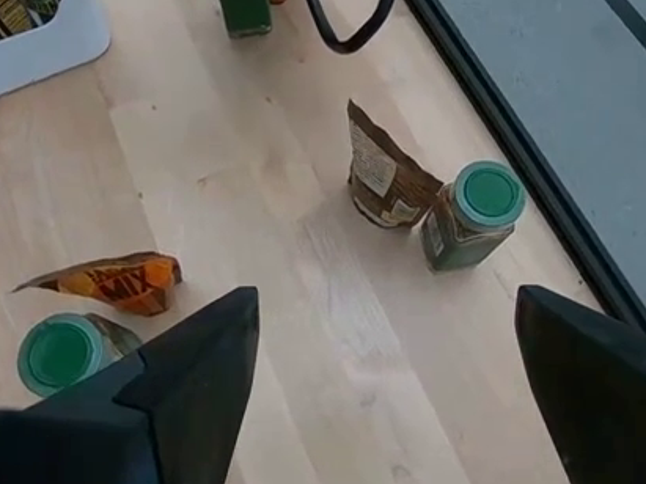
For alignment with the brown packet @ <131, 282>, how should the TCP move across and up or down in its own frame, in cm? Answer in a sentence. The in-plane displacement from the gripper axis to the brown packet @ <131, 282> amounts to 14.9 centimeters left and 10.5 centimeters down.
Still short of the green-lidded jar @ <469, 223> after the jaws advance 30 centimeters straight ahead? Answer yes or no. No.
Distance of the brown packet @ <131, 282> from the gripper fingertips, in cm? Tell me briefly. Approximately 27.8 centimeters.
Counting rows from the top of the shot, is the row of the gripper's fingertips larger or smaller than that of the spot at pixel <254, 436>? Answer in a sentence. The row number is smaller for the gripper's fingertips.
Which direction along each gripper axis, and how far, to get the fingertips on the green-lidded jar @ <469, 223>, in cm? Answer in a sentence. Using the gripper's own axes, the move from the fingertips to the green-lidded jar @ <469, 223> is 7.1 centimeters right, 5.9 centimeters down and 19.9 centimeters forward.
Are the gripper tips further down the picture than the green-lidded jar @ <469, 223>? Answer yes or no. Yes.
